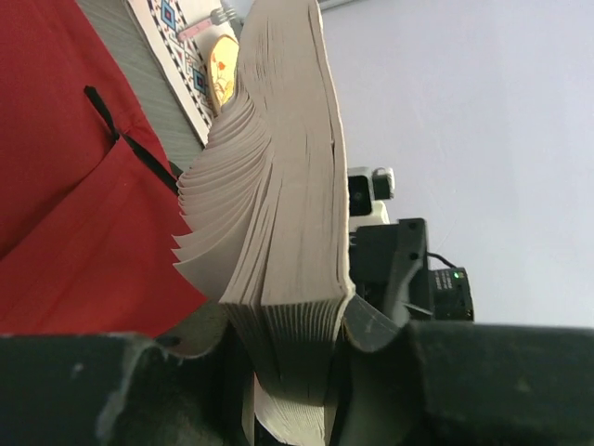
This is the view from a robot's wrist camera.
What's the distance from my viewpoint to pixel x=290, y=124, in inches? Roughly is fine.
4 inches
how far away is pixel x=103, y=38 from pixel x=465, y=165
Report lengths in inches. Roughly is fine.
26 inches
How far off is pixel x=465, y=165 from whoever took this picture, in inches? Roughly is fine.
29 inches
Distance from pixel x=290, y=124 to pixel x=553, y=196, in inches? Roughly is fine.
32 inches
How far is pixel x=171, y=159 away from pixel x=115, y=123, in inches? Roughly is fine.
6 inches
